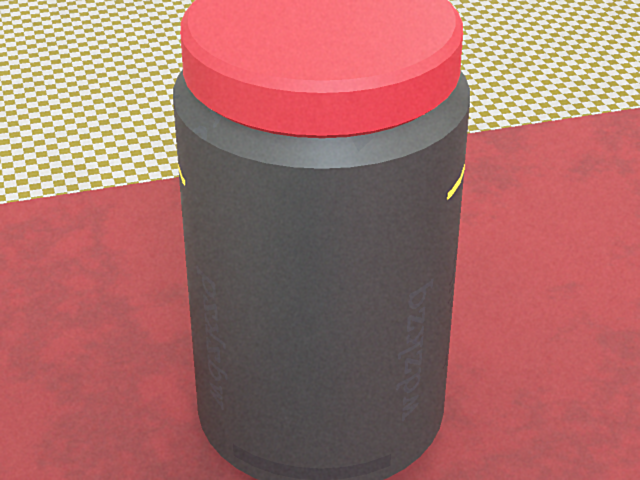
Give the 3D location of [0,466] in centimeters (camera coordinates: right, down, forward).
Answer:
(-9.4, 6.7, 35.7)

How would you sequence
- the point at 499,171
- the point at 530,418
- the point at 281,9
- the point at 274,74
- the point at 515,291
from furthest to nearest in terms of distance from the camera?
the point at 499,171
the point at 515,291
the point at 530,418
the point at 281,9
the point at 274,74

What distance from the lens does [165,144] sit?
2.177 meters

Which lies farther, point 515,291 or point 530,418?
point 515,291

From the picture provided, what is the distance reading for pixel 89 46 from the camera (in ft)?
8.145

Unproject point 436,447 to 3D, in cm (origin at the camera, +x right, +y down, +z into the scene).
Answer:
(3.5, 6.2, 36.4)

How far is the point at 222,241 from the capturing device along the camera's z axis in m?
0.301

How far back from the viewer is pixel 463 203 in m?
0.468

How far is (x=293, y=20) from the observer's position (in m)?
0.294

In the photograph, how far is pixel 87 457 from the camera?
0.360 m

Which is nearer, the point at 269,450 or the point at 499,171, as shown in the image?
the point at 269,450

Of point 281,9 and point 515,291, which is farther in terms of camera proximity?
point 515,291

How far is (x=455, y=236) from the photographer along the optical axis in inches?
12.58

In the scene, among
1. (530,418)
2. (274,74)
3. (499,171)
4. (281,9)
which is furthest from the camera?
(499,171)

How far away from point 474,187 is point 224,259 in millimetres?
194

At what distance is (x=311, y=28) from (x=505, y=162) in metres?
0.216

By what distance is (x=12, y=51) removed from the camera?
2.464m

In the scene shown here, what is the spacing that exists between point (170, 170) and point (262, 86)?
72.99 inches

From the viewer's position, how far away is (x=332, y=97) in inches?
10.66

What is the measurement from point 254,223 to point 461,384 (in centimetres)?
12.3

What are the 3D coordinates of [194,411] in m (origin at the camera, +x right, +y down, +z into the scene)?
(-0.039, 0.053, 0.376)

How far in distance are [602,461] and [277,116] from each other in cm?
15.6

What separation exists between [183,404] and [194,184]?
0.102 meters
